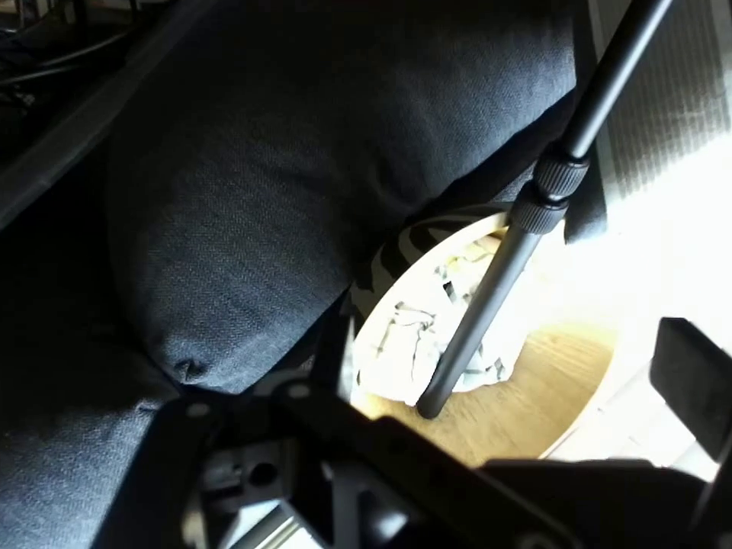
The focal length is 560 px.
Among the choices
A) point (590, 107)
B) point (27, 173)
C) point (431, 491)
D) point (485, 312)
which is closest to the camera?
point (431, 491)

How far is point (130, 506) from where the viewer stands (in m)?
0.086

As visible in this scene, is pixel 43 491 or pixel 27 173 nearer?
pixel 43 491

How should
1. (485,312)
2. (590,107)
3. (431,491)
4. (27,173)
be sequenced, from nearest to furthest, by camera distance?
(431,491) < (590,107) < (485,312) < (27,173)

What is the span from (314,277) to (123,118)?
0.244 m

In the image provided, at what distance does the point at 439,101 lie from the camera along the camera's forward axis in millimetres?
525

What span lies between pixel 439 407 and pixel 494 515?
507 mm

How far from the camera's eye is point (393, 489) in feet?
0.270

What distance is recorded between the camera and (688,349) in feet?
0.445

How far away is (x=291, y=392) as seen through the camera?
114 mm

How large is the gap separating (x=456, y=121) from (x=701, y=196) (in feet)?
0.751

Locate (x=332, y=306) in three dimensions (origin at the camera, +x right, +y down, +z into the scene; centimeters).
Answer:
(-3.4, 3.3, 57.1)

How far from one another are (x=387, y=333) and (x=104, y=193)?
13.22 inches

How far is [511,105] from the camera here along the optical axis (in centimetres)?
55.4

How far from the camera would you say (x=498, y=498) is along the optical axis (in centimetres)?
7.5

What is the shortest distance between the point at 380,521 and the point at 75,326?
20.74 inches

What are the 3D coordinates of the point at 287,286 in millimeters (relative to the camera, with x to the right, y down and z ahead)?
(-73, 11, 533)

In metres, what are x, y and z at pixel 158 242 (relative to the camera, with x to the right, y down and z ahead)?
(-0.185, -0.029, 0.510)

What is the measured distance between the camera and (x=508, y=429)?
58.7 cm

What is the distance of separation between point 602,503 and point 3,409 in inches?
21.28

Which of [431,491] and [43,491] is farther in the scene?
[43,491]

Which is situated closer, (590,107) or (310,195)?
(590,107)

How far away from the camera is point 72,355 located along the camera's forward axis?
0.524 m
